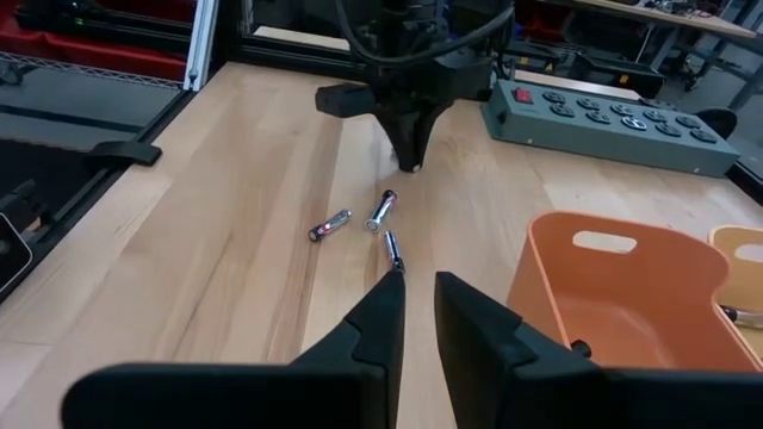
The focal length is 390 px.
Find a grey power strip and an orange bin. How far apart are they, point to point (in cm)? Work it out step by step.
Grey power strip: pixel (541, 117), depth ~ 48.3 cm
Orange bin: pixel (613, 297), depth ~ 29.1 cm
Offset across the image ~ 18.8 cm
Depth offset = 48.3 - 29.1 = 19.2 cm
Distance = sqrt(offset across the image**2 + depth offset**2) = sqrt(18.8**2 + 19.2**2) = 26.9 cm
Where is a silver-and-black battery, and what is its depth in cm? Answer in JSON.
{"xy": [388, 201], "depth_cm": 35.9}
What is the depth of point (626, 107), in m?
0.551
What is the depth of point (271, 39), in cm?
58.7
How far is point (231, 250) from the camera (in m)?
0.294
